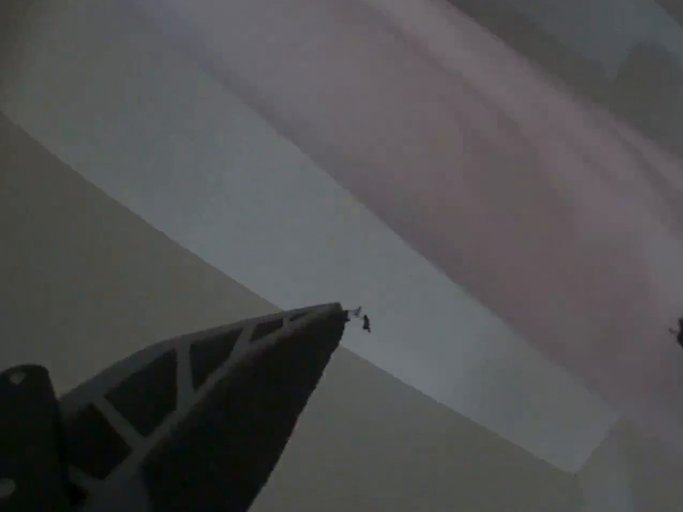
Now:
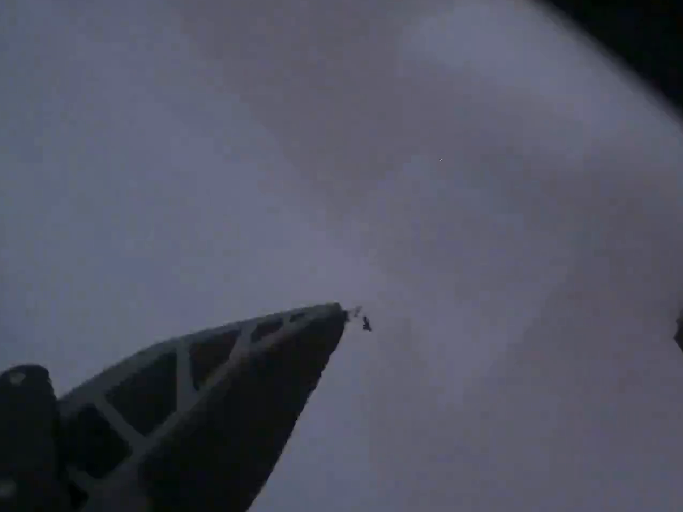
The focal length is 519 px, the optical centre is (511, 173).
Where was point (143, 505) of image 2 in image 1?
on the gripper
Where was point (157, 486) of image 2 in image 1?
on the gripper
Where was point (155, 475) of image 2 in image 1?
on the gripper
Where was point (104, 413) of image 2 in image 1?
on the gripper
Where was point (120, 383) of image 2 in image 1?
on the gripper
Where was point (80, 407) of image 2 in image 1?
on the gripper
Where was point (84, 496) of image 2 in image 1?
on the gripper
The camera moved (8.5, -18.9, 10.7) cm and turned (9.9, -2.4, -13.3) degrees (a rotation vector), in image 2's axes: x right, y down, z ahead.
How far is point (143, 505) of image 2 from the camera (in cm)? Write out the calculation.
Match in image 1: it moves with the camera, so can't triangulate
Estimated depth ~ 5.7 cm
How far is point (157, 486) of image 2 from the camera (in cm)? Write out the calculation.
Match in image 1: it moves with the camera, so can't triangulate
Estimated depth ~ 6.0 cm
